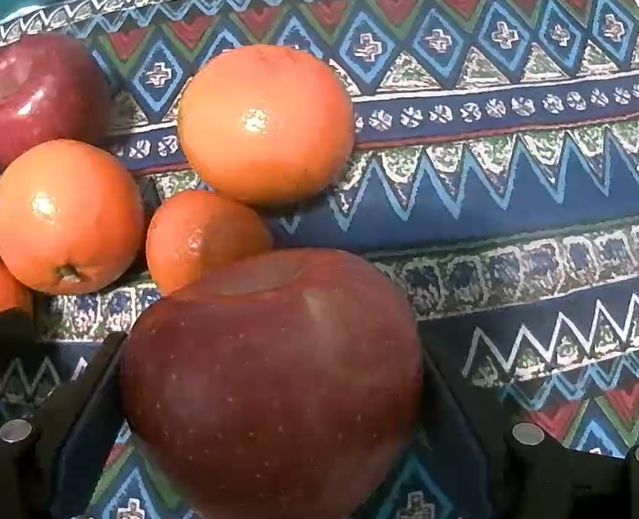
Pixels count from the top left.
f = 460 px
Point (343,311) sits nine centimetres from the camera.
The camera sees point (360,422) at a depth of eight centimetres.
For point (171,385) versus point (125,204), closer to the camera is point (171,385).
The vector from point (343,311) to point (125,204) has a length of ten centimetres.
